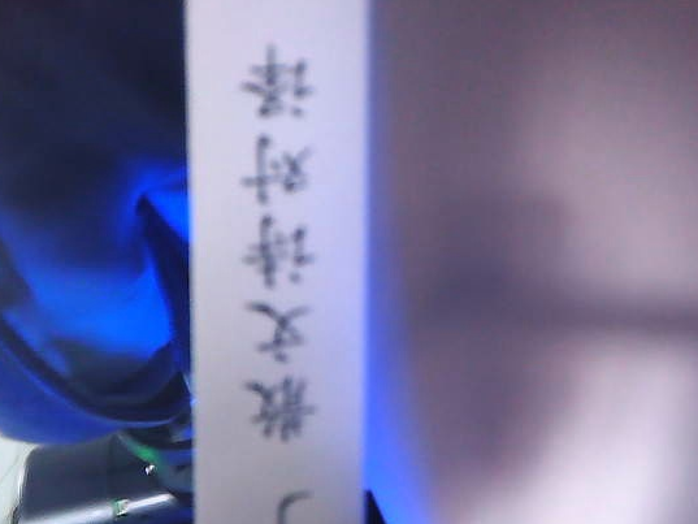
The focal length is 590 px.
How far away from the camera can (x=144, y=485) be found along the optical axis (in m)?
0.295

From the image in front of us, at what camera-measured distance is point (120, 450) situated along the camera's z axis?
0.305 metres

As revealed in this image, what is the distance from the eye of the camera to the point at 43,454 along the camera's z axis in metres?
0.298

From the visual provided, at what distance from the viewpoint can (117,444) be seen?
309mm

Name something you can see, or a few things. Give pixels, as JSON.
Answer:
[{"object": "book", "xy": [460, 265]}]

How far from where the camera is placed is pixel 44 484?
0.947 feet
